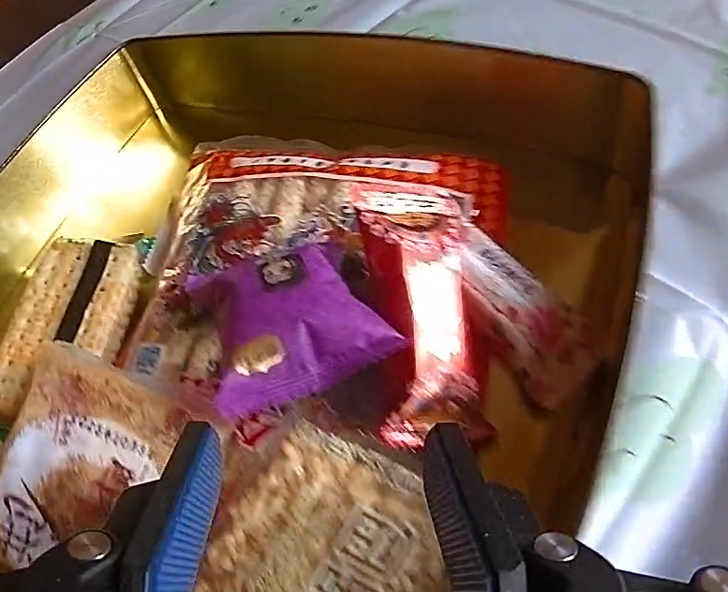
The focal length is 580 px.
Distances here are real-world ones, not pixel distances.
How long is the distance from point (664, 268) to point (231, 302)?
0.505ft

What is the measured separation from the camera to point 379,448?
15.1 cm

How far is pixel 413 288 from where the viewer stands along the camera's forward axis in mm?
165

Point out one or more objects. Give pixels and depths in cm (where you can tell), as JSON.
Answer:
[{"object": "purple packet", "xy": [296, 331], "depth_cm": 15.7}, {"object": "open gold tin", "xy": [624, 209]}]

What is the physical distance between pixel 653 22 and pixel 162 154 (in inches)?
11.49

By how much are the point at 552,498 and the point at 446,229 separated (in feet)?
0.297

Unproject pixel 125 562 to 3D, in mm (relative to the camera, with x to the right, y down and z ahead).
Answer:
(-33, 38, 71)

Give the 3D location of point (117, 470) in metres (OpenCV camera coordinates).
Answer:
(-0.073, 0.053, 0.156)

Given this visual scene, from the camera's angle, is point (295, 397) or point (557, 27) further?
point (557, 27)

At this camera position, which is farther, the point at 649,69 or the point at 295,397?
the point at 649,69

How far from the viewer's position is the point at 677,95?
24.2cm

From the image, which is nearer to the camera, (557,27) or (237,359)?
(237,359)

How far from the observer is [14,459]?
0.149m

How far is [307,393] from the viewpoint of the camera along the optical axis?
15.7 centimetres

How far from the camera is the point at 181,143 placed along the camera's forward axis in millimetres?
300

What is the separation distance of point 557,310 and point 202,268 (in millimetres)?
126

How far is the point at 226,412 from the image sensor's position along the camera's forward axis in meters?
0.155

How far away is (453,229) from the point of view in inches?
7.19
